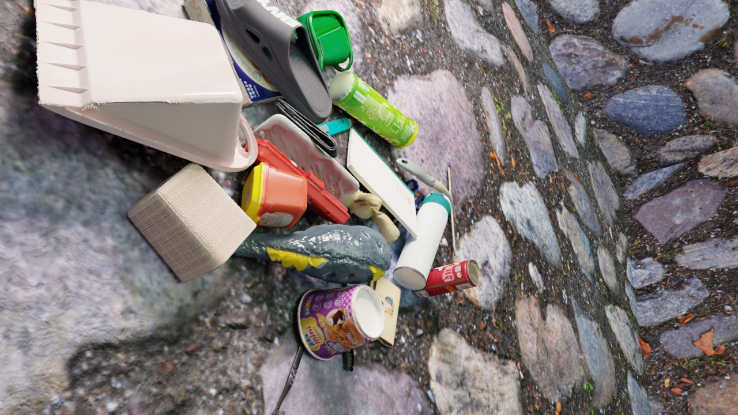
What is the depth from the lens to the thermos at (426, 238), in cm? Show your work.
Edges: (441, 193), (405, 288)
Real size across the view ≈ 20.8 cm
Size in the image = √((441 − 405)² + (288 − 193)²) = 102 px
Focal length ≈ 530 px
Depth = focal length × real size ÷ size in the image = 530 × 20.8 ÷ 102 = 108.1 cm
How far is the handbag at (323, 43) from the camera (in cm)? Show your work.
Edges: (316, 10), (345, 70)
Real size across the view ≈ 12.6 cm
Size in the image = √((345 − 316)² + (70 − 10)²) = 67 px
Depth = focal length × real size ÷ size in the image = 530 × 12.6 ÷ 67 = 99.7 cm
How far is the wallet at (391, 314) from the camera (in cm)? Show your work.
Edges: (383, 276), (392, 346)
Real size across the view ≈ 12.6 cm
Size in the image = √((392 − 383)² + (346 − 276)²) = 71 px
Depth = focal length × real size ÷ size in the image = 530 × 12.6 ÷ 71 = 94.1 cm
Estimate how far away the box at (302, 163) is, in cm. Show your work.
Edges: (254, 130), (349, 217)
Real size across the view ≈ 20.6 cm
Size in the image = √((349 − 254)² + (217 − 130)²) = 129 px
Depth = focal length × real size ÷ size in the image = 530 × 20.6 ÷ 129 = 84.6 cm
